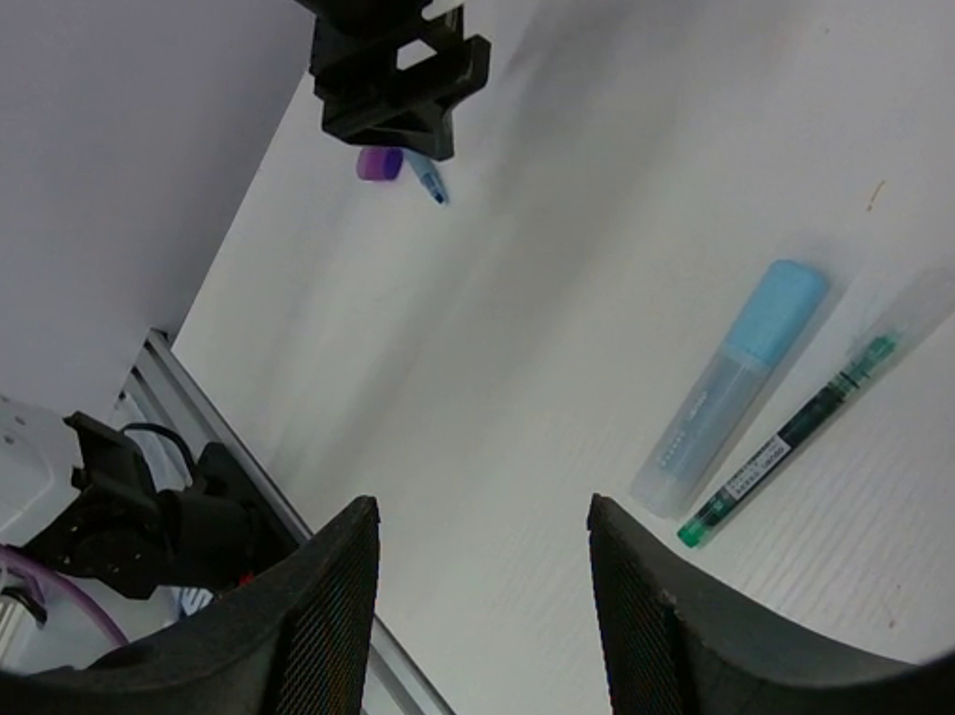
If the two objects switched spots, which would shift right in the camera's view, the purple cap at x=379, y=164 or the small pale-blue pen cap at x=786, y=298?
the purple cap
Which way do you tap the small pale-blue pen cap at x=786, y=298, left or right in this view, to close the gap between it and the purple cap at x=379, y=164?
left
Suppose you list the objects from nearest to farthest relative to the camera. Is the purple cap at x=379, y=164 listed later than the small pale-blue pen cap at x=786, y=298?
yes
